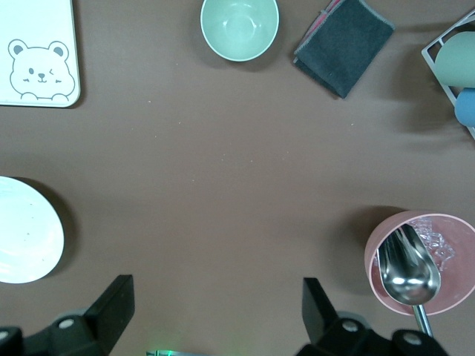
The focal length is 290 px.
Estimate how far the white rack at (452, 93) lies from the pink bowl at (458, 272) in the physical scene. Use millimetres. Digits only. 335
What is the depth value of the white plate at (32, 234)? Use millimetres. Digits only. 582
